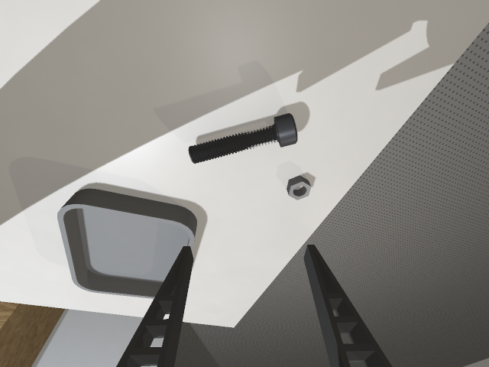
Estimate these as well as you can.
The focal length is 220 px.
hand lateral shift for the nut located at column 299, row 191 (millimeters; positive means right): 71
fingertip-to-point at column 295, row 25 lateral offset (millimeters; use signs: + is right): 42
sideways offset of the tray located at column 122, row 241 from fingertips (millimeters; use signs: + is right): -183
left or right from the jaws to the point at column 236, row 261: left
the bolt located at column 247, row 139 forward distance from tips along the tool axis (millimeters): 127
